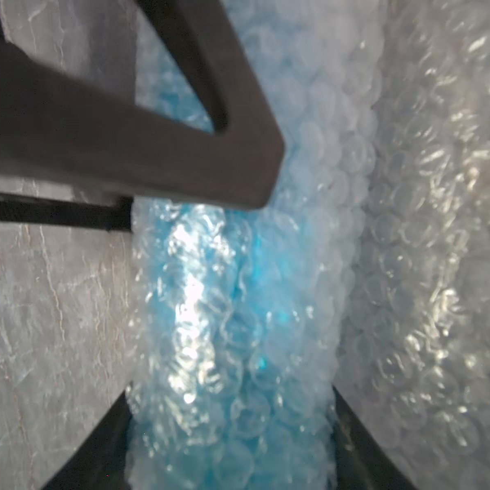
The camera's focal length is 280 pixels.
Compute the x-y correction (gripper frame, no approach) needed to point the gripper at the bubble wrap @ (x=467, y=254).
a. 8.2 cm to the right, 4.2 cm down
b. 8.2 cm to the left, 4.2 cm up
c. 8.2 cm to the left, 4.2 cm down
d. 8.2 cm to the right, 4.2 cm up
d. 8.2 cm to the right, 4.2 cm up
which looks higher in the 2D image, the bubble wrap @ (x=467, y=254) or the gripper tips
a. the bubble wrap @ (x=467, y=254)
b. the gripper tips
a. the bubble wrap @ (x=467, y=254)
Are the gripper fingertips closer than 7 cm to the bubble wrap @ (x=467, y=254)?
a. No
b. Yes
a. No
